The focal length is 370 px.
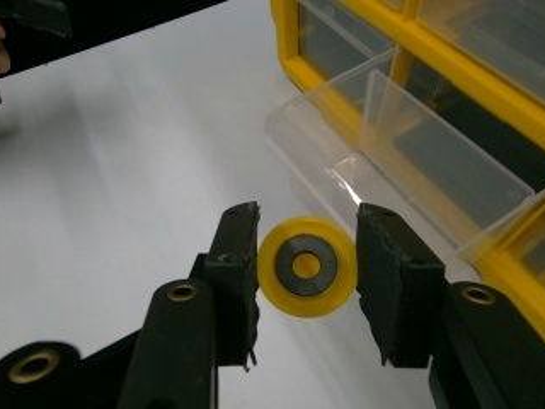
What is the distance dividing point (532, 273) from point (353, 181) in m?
0.134

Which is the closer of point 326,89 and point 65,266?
point 326,89

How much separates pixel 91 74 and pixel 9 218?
0.183m

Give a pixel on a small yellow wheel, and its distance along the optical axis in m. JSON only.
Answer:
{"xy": [307, 266], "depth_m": 0.086}

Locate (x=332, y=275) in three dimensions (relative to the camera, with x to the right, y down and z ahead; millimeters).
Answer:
(14, 17, 87)

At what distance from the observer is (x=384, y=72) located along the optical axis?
236 mm

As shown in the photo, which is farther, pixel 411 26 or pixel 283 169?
pixel 283 169

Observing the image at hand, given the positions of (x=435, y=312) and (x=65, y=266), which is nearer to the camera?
(x=435, y=312)

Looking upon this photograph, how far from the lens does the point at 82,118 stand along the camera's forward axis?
0.363m

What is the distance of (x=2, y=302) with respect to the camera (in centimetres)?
26.5

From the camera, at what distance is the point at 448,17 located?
19.4 cm

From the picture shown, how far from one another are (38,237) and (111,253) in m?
0.065

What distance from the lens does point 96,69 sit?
40.4 centimetres

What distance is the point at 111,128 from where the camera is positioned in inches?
13.91

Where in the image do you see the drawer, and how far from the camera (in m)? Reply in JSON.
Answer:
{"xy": [413, 161], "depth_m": 0.241}

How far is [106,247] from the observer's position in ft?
0.932

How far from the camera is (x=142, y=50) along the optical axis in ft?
1.374

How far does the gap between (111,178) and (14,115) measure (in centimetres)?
14.9

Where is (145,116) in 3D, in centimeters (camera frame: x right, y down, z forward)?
(-12.4, -8.5, 35.9)
